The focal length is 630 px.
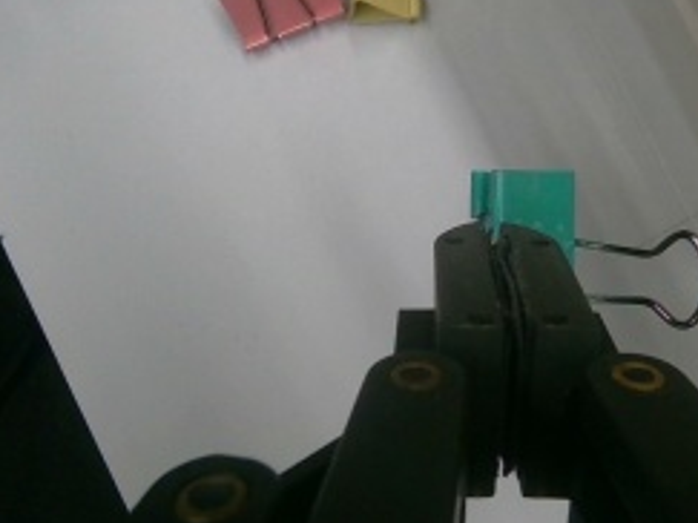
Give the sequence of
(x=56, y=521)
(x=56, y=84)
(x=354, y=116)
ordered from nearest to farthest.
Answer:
(x=354, y=116) < (x=56, y=84) < (x=56, y=521)

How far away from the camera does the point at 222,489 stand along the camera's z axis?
6.1 cm

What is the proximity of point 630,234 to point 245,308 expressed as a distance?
0.147 m

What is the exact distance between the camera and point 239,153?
0.824ft

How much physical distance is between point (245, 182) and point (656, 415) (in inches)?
8.14

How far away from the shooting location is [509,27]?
0.229m

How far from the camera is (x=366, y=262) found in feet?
0.780

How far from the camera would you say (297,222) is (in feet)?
0.802

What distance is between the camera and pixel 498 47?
0.754 feet

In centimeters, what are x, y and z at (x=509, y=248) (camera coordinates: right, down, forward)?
(2.7, -0.2, 10.2)

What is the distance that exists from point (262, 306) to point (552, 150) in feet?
0.408

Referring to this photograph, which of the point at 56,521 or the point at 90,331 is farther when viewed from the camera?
the point at 56,521

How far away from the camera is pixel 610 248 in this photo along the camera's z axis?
0.703ft

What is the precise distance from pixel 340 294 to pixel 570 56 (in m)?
0.124

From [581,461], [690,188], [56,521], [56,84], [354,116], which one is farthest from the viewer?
[56,521]

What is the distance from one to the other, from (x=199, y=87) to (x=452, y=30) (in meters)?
0.102

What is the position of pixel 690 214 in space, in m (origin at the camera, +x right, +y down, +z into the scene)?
(0.123, -0.017, 0.210)

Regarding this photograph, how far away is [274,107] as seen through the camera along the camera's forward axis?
249 millimetres

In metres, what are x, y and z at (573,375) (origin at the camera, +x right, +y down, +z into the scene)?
(0.028, 0.014, 0.075)

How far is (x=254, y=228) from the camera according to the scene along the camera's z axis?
24.8cm

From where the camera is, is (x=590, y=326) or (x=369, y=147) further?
(x=369, y=147)

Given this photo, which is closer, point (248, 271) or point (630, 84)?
point (630, 84)

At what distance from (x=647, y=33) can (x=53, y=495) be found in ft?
1.130
